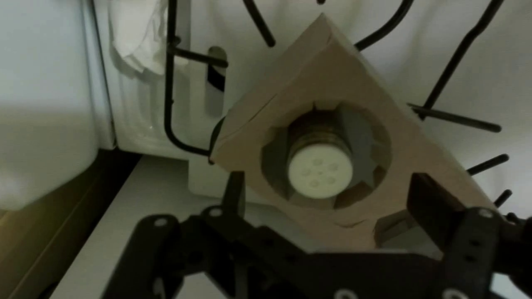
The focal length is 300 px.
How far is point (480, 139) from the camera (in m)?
0.31
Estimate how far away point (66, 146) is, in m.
0.29
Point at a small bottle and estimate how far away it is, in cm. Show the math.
Position in the image: (319, 154)
Opposite edges: (319, 110), (319, 198)
Size in the image = 198 - 110 = 88 px
Physical size: about 5.5 cm
Distance = focal length * physical size / size in the image = 300 * 5.5 / 88 = 18.8 cm
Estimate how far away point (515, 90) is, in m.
0.28
